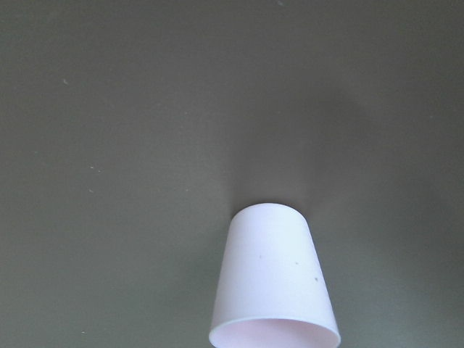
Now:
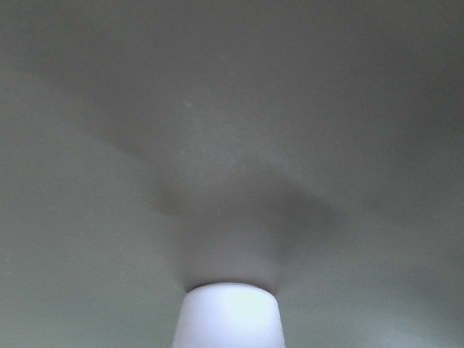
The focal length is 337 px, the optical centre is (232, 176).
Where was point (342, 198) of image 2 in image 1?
[378, 97]
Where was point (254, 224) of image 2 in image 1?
[310, 128]
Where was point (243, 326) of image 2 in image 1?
[291, 231]
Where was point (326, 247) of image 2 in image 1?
[360, 158]
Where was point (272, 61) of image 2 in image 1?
out of view
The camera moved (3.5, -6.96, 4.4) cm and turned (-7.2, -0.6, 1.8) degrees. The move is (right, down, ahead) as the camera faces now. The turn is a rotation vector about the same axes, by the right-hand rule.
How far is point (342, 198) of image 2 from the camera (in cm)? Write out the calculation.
Match in image 1: (378, 97)
Lens distortion: small
Without the rotation = (378, 97) rotated by (7.2, 0.6, -1.8) degrees = (385, 45)
Parallax in y = 45 - 198 = -153 px
Pixels from centre = 45 - 176 = -131 px
Depth = (focal length * move down - pixels from centre * move ahead) / parallax = (337 * (-6.96) - (-131) * 4.4) / (-153) = (-2345.52 - (-576.4)) / (-153) = -1769.12 / (-153) = 11.6 cm
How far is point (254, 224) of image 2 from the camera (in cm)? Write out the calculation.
Match in image 1: (310, 128)
Lens distortion: small
Without the rotation = (310, 128) rotated by (7.2, 0.6, -1.8) degrees = (314, 81)
Parallax in y = 81 - 224 = -143 px
Pixels from centre = 81 - 176 = -95 px
Depth = (focal length * move down - pixels from centre * move ahead) / parallax = (337 * (-6.96) - (-95) * 4.4) / (-143) = (-2345.52 - (-418)) / (-143) = -1927.52 / (-143) = 13.5 cm
